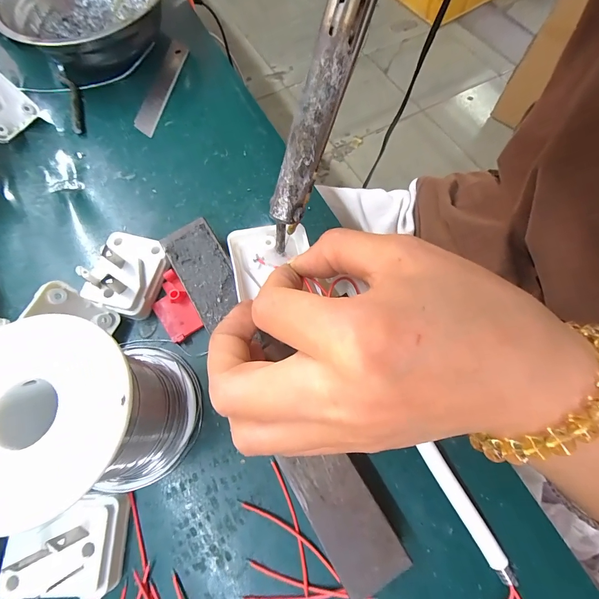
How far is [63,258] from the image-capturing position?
19.8cm

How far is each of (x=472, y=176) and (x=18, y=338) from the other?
0.421 m

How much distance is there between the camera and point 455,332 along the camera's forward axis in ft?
0.297

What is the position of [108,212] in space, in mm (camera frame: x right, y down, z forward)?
(-125, -57, 208)

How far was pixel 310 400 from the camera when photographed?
0.096 metres

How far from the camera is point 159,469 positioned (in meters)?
0.149

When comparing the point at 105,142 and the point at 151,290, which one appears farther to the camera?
the point at 105,142

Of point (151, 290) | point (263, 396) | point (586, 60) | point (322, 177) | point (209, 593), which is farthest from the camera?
point (322, 177)

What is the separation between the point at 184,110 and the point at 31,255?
146 millimetres

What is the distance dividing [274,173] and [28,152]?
181 millimetres

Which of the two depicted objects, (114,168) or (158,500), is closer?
(158,500)

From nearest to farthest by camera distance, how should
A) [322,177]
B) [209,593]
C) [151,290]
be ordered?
1. [209,593]
2. [151,290]
3. [322,177]

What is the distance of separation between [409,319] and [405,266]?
2.5cm

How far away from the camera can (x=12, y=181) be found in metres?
0.221

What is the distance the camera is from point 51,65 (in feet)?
0.832

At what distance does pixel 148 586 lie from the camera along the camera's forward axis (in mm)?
135

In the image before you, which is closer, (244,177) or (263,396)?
(263,396)

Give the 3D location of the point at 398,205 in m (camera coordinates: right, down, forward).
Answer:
(0.125, -0.118, 0.399)

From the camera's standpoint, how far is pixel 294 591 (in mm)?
133

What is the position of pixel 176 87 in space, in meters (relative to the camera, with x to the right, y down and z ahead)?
(-0.095, -0.165, 0.246)

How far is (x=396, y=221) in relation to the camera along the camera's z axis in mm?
389

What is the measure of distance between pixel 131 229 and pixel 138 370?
92mm

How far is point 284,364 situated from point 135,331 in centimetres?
11.3
